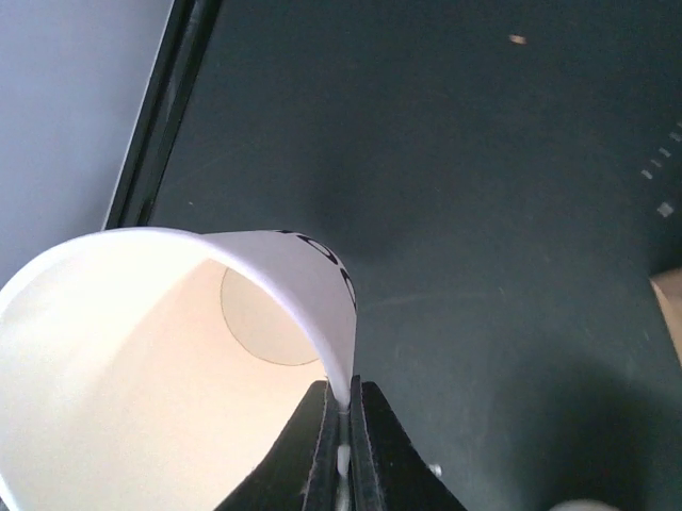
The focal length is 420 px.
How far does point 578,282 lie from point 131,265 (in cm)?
22.1

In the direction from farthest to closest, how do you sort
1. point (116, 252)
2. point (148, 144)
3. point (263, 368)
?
point (148, 144), point (263, 368), point (116, 252)

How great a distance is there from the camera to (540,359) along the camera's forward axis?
242mm

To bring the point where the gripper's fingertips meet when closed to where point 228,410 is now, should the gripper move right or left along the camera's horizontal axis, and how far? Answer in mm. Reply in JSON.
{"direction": "left", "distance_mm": 41}

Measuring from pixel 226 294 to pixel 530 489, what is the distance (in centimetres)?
22.5

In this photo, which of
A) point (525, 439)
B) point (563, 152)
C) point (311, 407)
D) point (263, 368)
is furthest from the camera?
point (525, 439)

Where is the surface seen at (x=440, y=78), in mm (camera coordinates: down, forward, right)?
(-100, 230, 55)

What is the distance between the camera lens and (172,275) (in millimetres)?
137

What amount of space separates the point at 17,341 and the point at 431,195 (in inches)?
7.93

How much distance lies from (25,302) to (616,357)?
26.7 centimetres

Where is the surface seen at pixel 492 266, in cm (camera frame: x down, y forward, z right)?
(0.5, 24.0, 8.7)

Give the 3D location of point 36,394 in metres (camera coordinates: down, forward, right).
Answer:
(0.035, 0.105, -0.078)

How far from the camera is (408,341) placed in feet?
0.855

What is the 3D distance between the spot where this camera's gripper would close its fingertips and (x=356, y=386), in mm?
13

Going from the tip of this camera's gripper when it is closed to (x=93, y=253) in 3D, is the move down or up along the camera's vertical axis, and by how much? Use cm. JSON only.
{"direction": "up", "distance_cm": 3.4}

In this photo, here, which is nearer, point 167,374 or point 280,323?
point 167,374

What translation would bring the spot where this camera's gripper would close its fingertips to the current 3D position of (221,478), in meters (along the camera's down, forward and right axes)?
(0.034, 0.031, -0.038)

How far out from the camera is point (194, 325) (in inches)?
6.18

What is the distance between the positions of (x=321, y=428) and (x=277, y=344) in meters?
0.109

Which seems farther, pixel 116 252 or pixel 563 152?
pixel 563 152

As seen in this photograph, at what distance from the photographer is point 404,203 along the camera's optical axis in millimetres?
247

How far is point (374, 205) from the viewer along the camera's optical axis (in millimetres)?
252

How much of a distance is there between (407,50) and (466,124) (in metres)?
0.053

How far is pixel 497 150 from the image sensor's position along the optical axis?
229 mm

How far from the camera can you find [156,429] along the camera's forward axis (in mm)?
128

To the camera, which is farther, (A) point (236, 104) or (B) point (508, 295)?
(A) point (236, 104)

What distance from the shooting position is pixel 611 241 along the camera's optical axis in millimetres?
222
